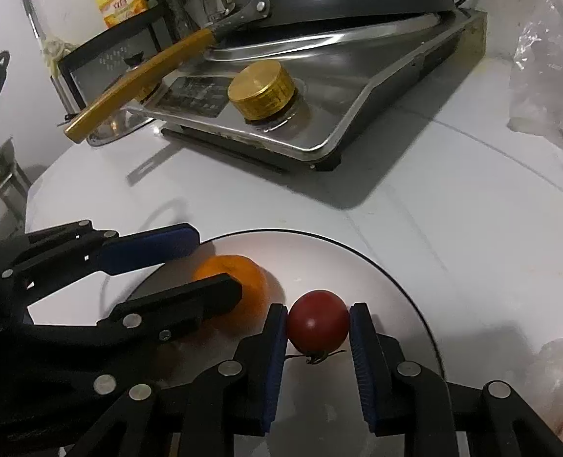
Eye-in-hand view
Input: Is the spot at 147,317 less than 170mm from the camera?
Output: Yes.
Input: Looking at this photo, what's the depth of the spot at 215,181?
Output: 269mm.
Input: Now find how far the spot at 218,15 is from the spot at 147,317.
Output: 619mm.
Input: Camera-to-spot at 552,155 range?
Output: 179mm.
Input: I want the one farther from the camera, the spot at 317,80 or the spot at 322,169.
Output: The spot at 322,169.
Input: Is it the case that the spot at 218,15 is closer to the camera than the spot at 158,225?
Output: No.
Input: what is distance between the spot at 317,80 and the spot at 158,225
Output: 177mm.
